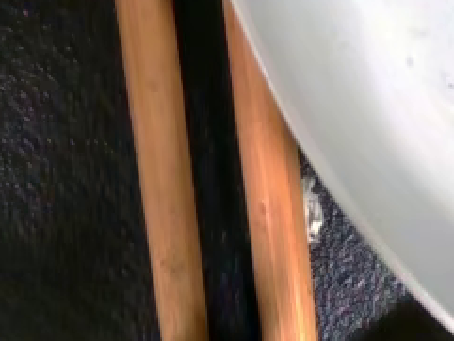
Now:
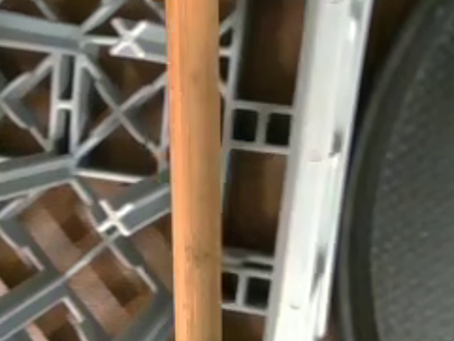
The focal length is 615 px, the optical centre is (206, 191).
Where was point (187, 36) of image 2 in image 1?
moved
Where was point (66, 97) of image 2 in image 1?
out of view
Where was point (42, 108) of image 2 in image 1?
out of view
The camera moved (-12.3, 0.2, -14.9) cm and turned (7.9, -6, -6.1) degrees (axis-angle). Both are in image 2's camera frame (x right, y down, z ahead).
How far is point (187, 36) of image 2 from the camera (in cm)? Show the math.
Match in image 1: it moved, so can't triangulate
Depth ≈ 7.6 cm
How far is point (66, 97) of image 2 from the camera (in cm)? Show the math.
Match in image 1: out of view, so can't triangulate
Depth ≈ 26.0 cm
